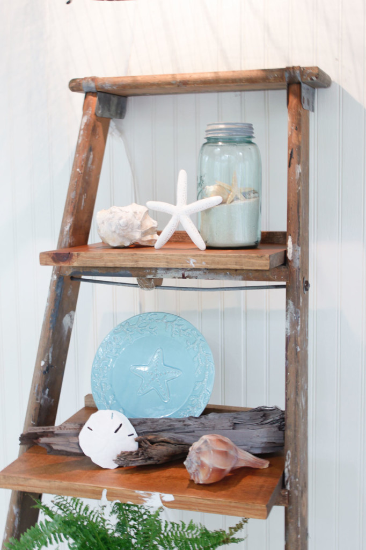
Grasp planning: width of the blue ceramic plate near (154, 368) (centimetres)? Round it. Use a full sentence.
The estimated width of the blue ceramic plate near (154, 368) is 20 cm.
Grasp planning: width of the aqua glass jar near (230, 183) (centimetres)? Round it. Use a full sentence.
The estimated width of the aqua glass jar near (230, 183) is 10 cm.
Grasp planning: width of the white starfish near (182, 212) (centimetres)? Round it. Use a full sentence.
The estimated width of the white starfish near (182, 212) is 12 cm.
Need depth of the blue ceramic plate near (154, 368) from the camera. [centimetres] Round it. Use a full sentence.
In this image, the depth of the blue ceramic plate near (154, 368) is roughly 149 cm.
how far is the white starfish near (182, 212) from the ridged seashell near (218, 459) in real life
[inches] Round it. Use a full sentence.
The white starfish near (182, 212) lies at a distance from the ridged seashell near (218, 459) of about 14 in.
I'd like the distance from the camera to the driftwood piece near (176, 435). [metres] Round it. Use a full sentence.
The range from the camera to the driftwood piece near (176, 435) is 1.36 m.
